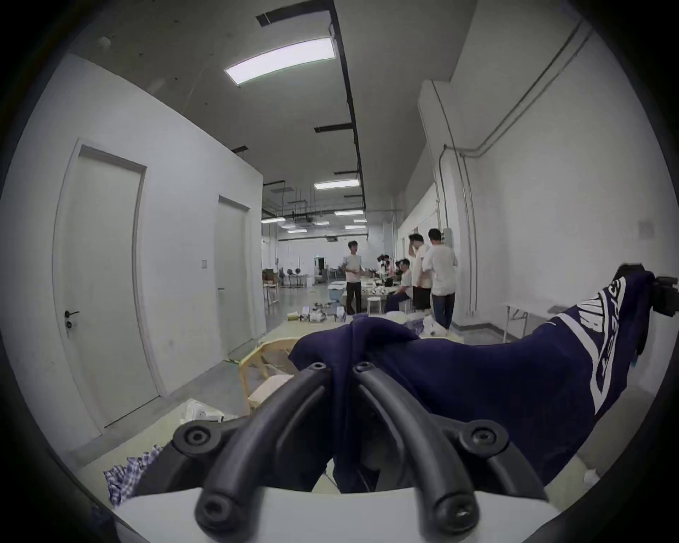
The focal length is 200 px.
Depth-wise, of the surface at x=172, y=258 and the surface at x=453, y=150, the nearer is the surface at x=172, y=258.
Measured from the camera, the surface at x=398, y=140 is 519 cm away.
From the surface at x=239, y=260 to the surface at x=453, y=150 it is 426 cm.
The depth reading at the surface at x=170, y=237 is 158 cm.
